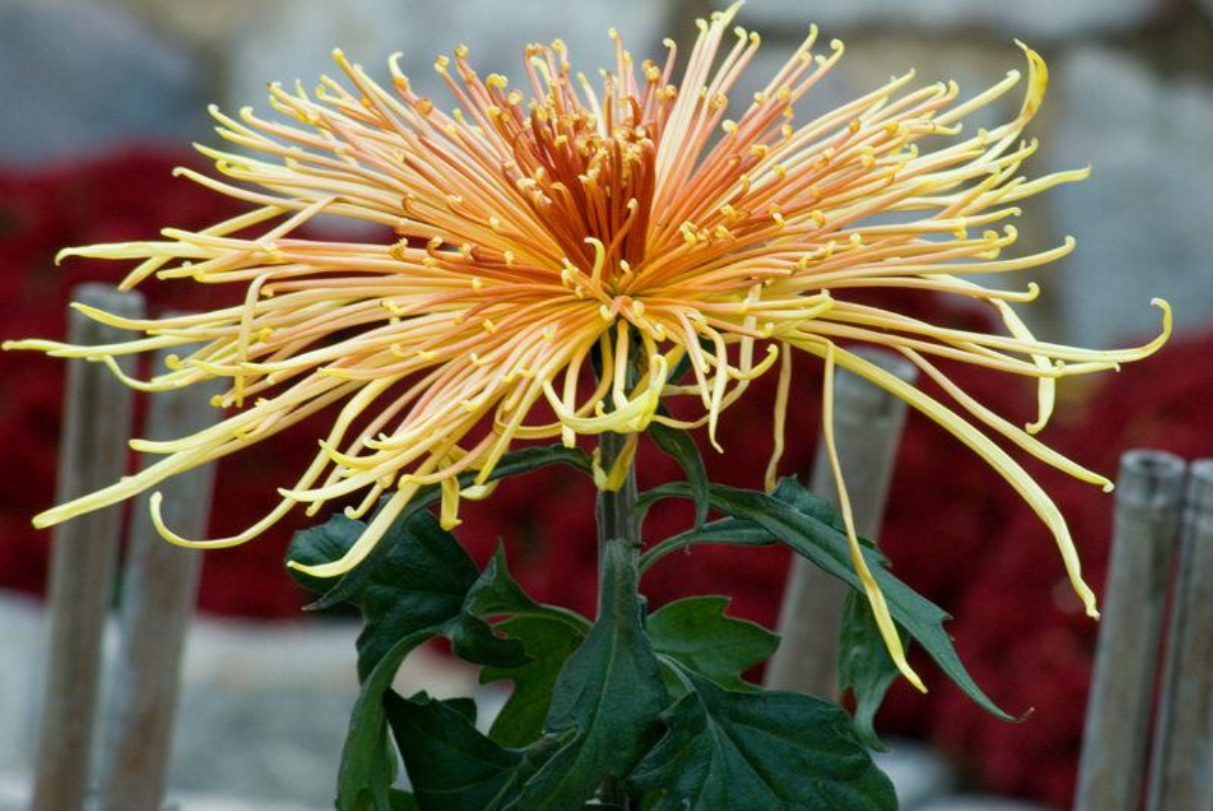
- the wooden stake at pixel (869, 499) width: 0.7 inches.
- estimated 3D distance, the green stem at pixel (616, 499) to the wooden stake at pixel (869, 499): 5.4 inches.
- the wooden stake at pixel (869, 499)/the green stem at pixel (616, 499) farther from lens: The wooden stake.
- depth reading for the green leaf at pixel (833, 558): 13.4 inches.
